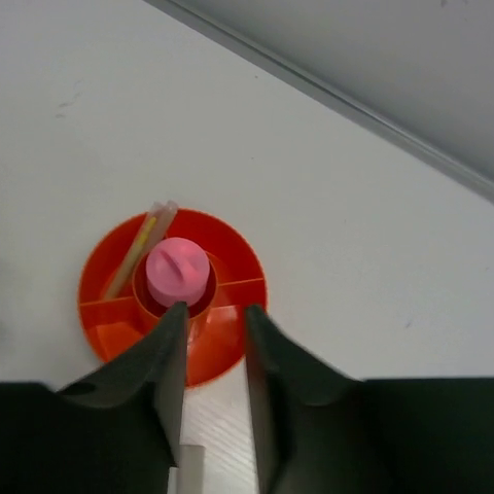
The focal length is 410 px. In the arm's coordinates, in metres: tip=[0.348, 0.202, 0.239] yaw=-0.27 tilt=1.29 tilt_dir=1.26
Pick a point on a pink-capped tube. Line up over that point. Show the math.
Pink-capped tube: at (177, 270)
Where the gripper would land: (187, 388)
Gap right in the image ≈ -0.014 m
Gap up in the image ≈ 0.054 m
Image right, in the arm's axes = (cos(yaw), sin(yaw)) = (cos(-0.27), sin(-0.27)) = (0.964, -0.267)
Image up, in the arm's axes = (-sin(yaw), cos(yaw)) = (0.267, 0.964)
Move = gap right × image right + gap up × image up = -0.014 × (0.964, -0.267) + 0.054 × (0.267, 0.964) = (0.001, 0.056) m
Goal = tip + move = (0.348, 0.202) + (0.001, 0.056) = (0.349, 0.258) m
Length of the move = √(0.001² + 0.056²) = 0.056 m
Lined up before moving (within 0.02 m)? 0.056 ≥ 0.02, so no
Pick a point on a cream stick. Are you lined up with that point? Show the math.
Cream stick: at (140, 245)
Where the gripper would land: (187, 388)
Gap right in the image ≈ -0.045 m
Gap up in the image ≈ 0.105 m
Image right, in the arm's axes = (cos(yaw), sin(yaw)) = (cos(-0.27), sin(-0.27)) = (0.964, -0.267)
Image up, in the arm's axes = (-sin(yaw), cos(yaw)) = (0.267, 0.964)
Move = gap right × image right + gap up × image up = -0.045 × (0.964, -0.267) + 0.105 × (0.267, 0.964) = (-0.015, 0.113) m
Goal = tip + move = (0.348, 0.202) + (-0.015, 0.113) = (0.333, 0.315) m
Length of the move = √((-0.015)² + 0.113²) = 0.114 m
Lined up (within 0.02 m)? 0.114 ≥ 0.02, so no
